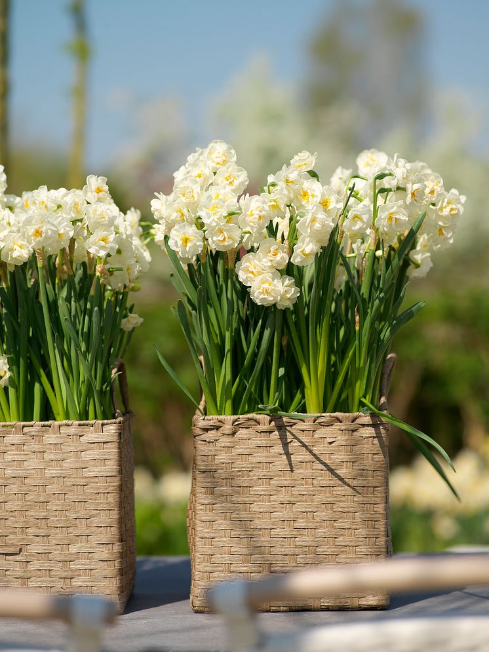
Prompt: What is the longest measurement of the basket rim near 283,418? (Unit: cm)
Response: Around 19.7 cm

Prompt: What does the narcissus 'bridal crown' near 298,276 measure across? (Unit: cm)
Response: Around 34.9 cm

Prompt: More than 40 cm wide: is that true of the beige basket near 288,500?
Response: No

